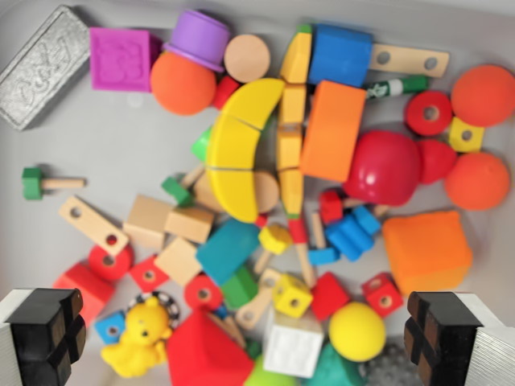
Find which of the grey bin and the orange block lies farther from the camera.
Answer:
grey bin
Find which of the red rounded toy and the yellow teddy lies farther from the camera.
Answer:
yellow teddy
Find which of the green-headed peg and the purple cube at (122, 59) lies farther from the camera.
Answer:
green-headed peg
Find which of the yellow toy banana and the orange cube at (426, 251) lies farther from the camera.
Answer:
orange cube
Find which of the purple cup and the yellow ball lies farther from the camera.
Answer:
yellow ball
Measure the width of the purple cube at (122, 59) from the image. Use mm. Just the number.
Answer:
59
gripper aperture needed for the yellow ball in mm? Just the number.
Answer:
66
